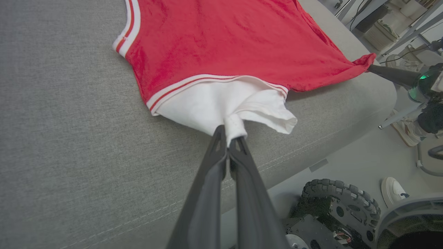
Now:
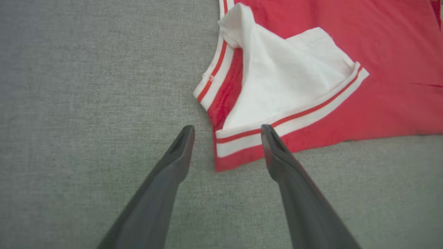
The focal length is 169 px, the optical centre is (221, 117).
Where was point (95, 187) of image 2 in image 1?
[47, 117]
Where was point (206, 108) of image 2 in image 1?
[123, 55]
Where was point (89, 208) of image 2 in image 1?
[44, 132]
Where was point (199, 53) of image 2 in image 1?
[114, 28]
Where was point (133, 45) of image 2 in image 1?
[60, 27]
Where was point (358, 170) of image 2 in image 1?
hidden
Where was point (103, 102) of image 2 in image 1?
[42, 64]
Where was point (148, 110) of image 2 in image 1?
[81, 65]
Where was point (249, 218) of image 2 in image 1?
[172, 121]
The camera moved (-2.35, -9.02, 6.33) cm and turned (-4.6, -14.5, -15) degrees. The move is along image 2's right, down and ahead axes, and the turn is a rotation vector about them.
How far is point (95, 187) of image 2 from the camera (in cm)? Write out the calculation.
Same point in image 1: (47, 117)
Lens distortion: too large to triangulate
Estimated depth ≈ 10.4 cm
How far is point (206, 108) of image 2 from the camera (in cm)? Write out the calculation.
Same point in image 1: (123, 55)
Lens distortion: small
Without the rotation = (123, 55) rotated by (4.6, 14.5, 15) degrees = (190, 29)
Parallax in y = 29 - 108 = -79 px
Pixels from centre = 29 - 117 = -88 px
Depth = (focal length × move down - pixels from centre × move ahead) / parallax = (169 × (-9.02) - (-88) × 6.33) / (-79) = (-1524.38 - (-557.04)) / (-79) = -967.34 / (-79) = 12.2 cm
